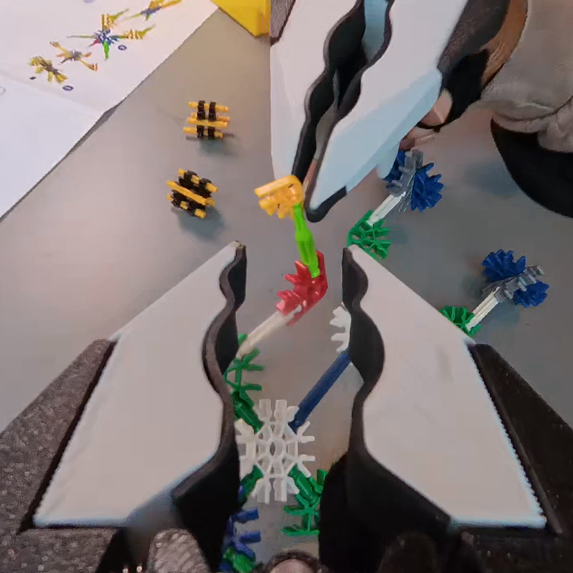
Operator: How far off is the grey table at (51, 343) from whoever took this picture? Give it in cm. Round it.
Robot: 22 cm.
Operator: Work out how far the red connector at (301, 290) is from the camera's viewpoint. Give it in cm. Round it.
Robot: 17 cm.
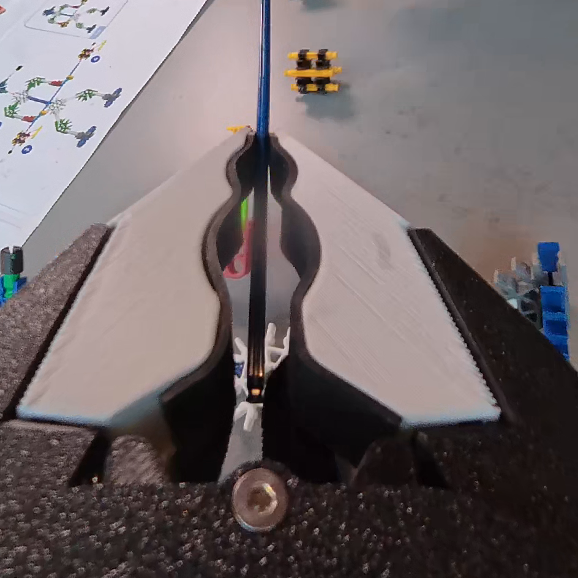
Operator: How far off is the thin blue rod at (264, 57) from whoever took this picture? Give it in cm. Round it.
Robot: 14 cm.
Operator: Work out how far the spot at pixel (488, 8) is from the camera's viewpoint. Give it in cm. Round it.
Robot: 25 cm.
